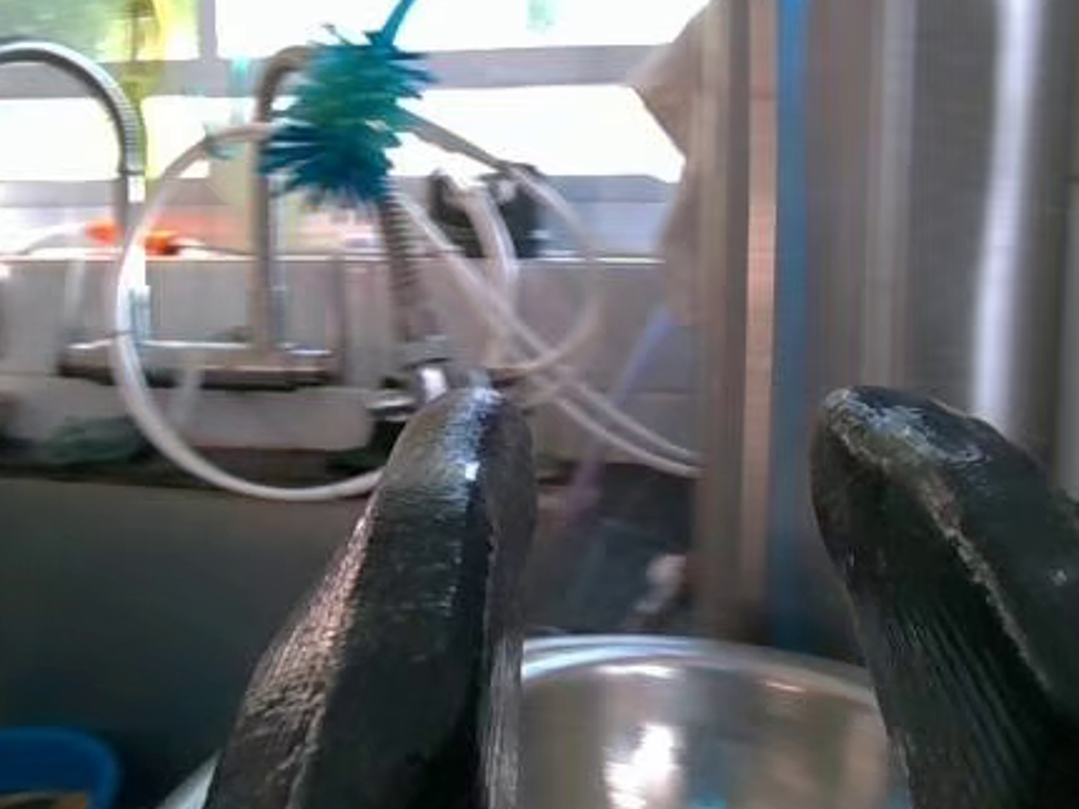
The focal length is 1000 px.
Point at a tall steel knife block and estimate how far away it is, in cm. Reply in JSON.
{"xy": [892, 53], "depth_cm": 28.8}
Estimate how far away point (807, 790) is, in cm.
21.8
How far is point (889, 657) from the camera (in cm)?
8.2
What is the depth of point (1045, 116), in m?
0.284
